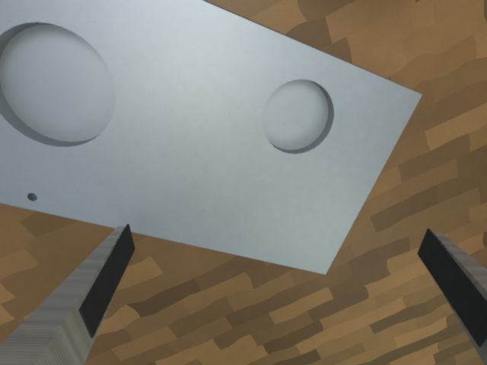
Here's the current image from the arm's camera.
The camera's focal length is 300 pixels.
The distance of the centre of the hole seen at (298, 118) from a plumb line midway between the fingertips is 4.1 cm.
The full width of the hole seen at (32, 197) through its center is 0.4 cm.
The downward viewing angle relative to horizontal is 66 degrees.
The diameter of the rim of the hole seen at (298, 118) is 3.4 cm.
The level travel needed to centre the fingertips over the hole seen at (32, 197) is 10.3 cm.
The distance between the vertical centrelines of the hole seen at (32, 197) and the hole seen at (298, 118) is 12.7 cm.
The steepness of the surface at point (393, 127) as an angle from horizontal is 0 degrees.
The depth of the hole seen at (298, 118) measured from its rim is 0.7 cm.
